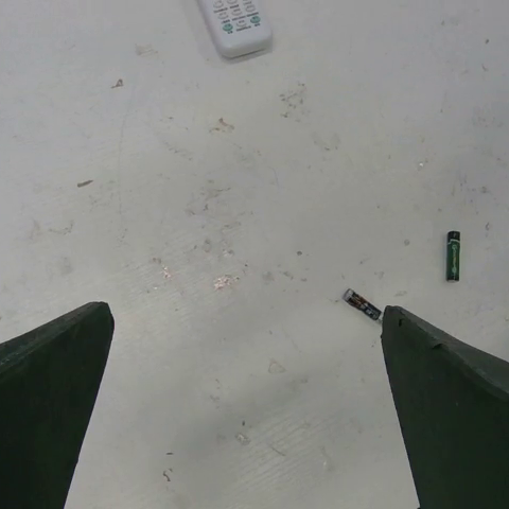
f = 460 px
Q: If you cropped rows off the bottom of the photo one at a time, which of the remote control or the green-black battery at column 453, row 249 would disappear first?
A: the green-black battery
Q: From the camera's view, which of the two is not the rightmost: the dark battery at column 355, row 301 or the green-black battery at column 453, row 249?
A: the dark battery
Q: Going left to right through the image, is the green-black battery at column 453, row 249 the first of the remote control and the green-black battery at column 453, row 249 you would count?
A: no
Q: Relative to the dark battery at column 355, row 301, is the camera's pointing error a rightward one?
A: no
